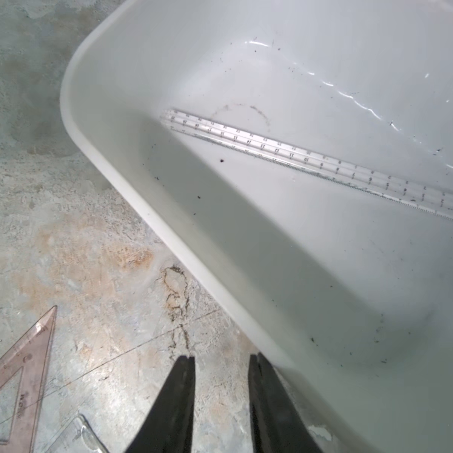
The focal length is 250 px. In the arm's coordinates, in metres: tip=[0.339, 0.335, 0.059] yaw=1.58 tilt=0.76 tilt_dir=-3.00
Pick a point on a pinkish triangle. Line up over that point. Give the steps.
Pinkish triangle: pixel (5, 392)
Spot straight below the gripper: (230, 345)
Error right in the image ~ -0.142 m
Error up in the image ~ -0.030 m
Image right, in the arm's axes = (cos(yaw), sin(yaw)) = (cos(1.58), sin(1.58)) = (-0.009, 1.000)
Image up, in the arm's axes = (-sin(yaw), cos(yaw)) = (-1.000, -0.009)
Move = error right * image right + error up * image up = -0.142 * (-0.009, 1.000) + (-0.030) * (-1.000, -0.009) = (0.031, -0.142) m
New position = tip + move = (0.339, 0.335) + (0.031, -0.142) = (0.370, 0.193) m
Length of the move = sqrt(0.031**2 + (-0.142)**2) = 0.145 m
Lined up already (within 0.02 m)? 0.145 >= 0.02, so no
